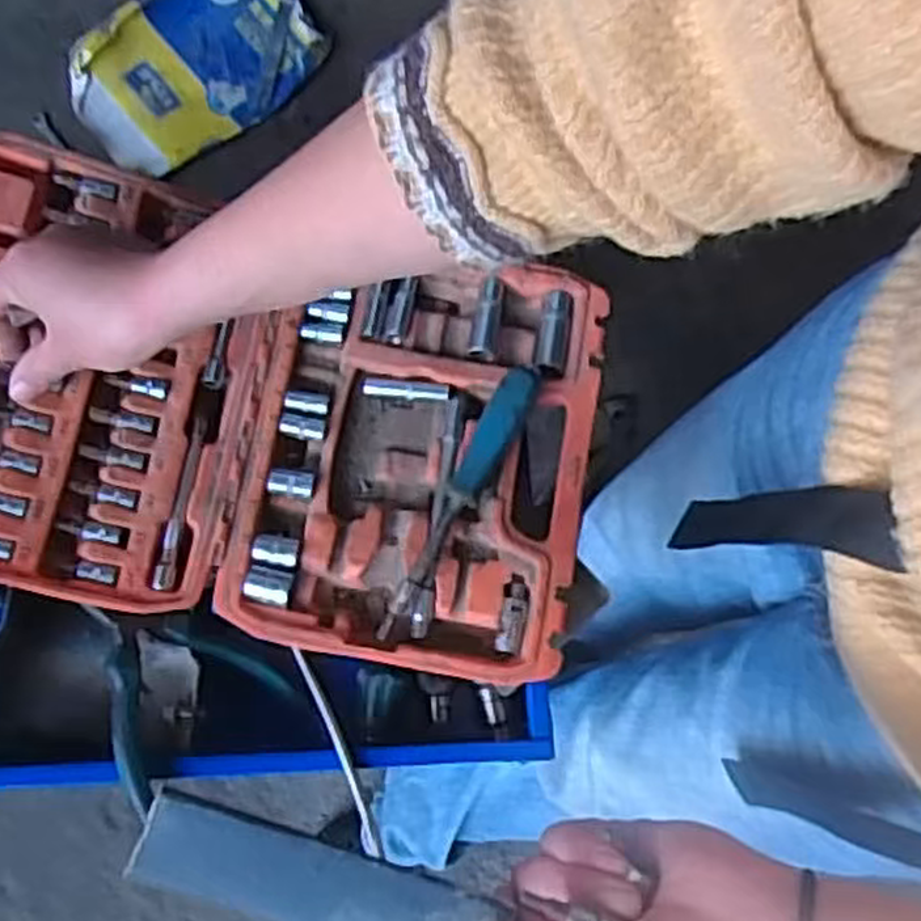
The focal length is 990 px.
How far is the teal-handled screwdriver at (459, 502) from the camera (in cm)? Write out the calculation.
Opposite edges: (531, 368), (382, 639)
Actual size across the view ≈ 17.1 cm
Apparent size = √((531 - 382)² + (639 - 368)²) = 309 px
Depth = focal length × actual size / apparent size = 990 × 17.1 / 309 = 54.8 cm
